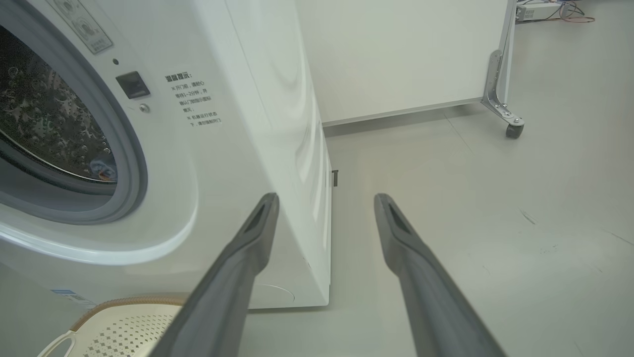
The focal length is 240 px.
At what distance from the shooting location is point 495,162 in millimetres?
722

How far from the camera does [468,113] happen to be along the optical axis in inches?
38.38

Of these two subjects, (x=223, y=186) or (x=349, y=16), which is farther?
(x=349, y=16)

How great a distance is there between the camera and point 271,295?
457 mm

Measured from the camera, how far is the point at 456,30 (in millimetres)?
778

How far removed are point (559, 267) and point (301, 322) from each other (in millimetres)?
522

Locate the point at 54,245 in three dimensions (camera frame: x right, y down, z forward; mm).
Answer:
(-437, 81, 392)

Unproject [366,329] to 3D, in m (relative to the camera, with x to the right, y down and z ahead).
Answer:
(0.097, 0.252, 0.458)

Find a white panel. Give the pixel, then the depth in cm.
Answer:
(396,50), 82.4 cm

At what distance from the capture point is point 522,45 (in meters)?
1.475

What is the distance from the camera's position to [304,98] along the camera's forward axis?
19.79 inches

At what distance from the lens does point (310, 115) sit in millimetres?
553

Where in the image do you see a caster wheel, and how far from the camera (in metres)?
[512, 129], 0.770 metres

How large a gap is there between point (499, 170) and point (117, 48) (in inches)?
33.77

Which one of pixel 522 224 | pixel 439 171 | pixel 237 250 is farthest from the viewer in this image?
pixel 439 171

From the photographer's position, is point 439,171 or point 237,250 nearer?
point 237,250

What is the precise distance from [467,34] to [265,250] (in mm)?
1035

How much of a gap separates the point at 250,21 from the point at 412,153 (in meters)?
0.729

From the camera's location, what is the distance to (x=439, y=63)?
84.3 cm
